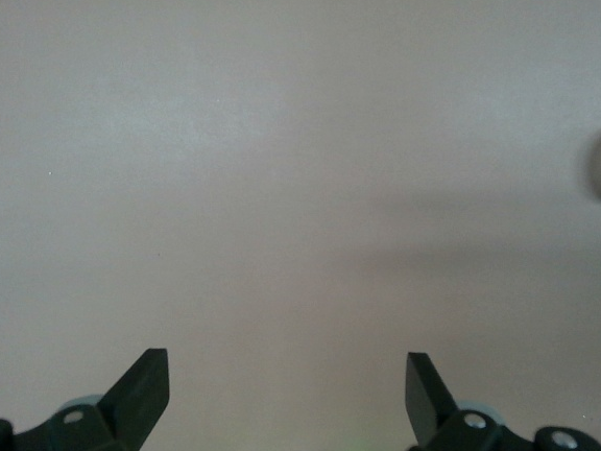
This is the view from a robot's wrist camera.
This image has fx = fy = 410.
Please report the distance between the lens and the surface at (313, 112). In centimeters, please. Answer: 60.6 centimeters
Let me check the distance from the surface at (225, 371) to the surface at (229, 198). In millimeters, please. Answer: 287 millimeters
